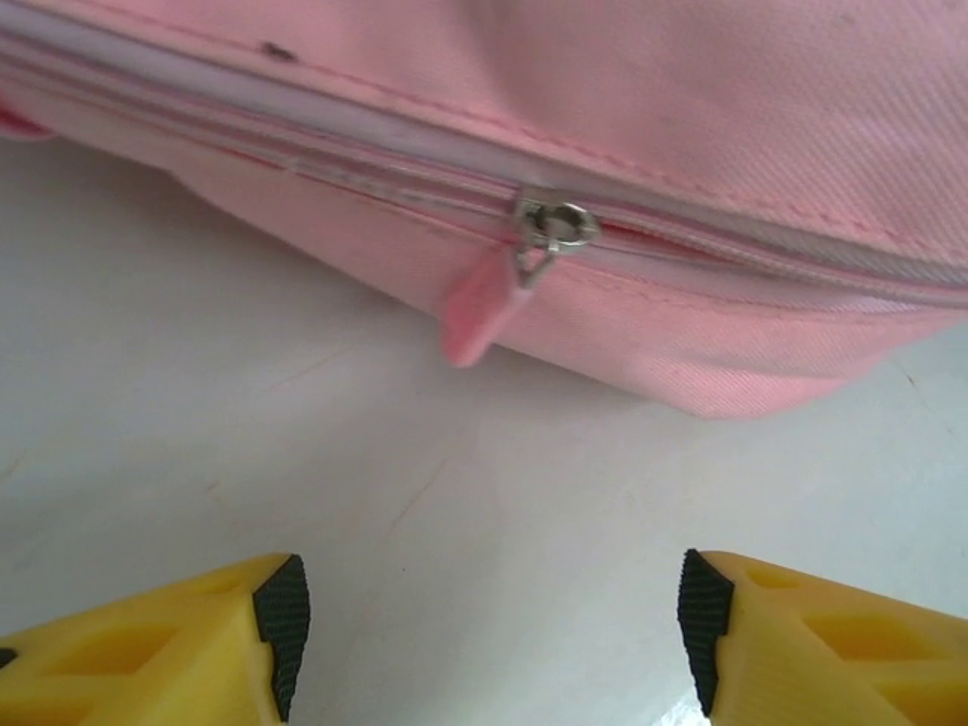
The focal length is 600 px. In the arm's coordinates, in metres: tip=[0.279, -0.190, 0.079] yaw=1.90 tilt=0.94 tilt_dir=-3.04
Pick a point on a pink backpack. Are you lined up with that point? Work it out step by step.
Pink backpack: pixel (693, 203)
Spot straight below the gripper: (422, 601)
Error right in the picture ≈ 0.022 m
Error up in the picture ≈ 0.052 m
Picture right, in the arm's axes = (cos(yaw), sin(yaw)) = (cos(1.90), sin(1.90)) = (-0.323, 0.946)
Picture up, in the arm's axes = (-sin(yaw), cos(yaw)) = (-0.946, -0.323)
Move = error right × picture right + error up × picture up = 0.022 × (-0.323, 0.946) + 0.052 × (-0.946, -0.323) = (-0.056, 0.004) m
New position = tip + move = (0.279, -0.190) + (-0.056, 0.004) = (0.223, -0.186) m
Length of the move = √((-0.056)² + 0.004²) = 0.056 m
Lined up (within 0.02 m)? 0.056 ≥ 0.02, so no
